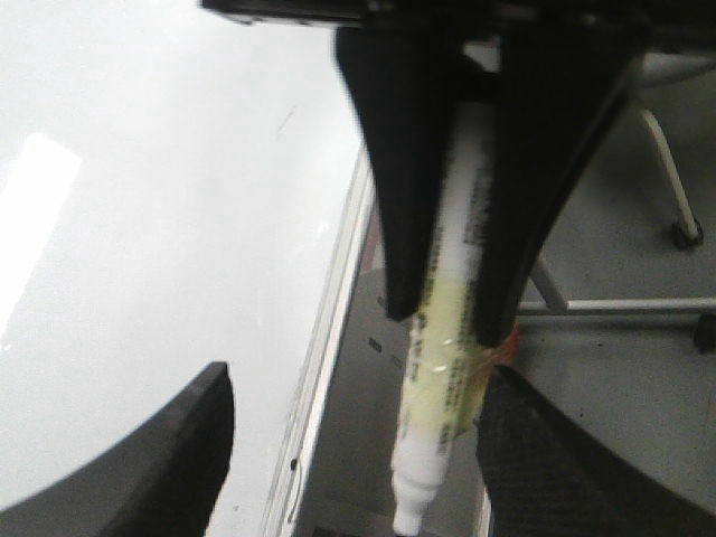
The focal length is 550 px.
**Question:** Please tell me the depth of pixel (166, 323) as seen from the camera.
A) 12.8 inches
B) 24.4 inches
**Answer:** A

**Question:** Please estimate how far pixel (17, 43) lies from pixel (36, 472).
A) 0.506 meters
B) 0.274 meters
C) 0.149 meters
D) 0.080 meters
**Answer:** B

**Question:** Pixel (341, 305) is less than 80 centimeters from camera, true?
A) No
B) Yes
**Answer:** B

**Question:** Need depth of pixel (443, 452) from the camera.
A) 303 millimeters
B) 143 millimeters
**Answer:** B

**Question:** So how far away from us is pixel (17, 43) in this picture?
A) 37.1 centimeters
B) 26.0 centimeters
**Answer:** A

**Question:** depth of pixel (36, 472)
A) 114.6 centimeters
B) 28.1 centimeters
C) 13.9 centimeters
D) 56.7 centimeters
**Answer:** B

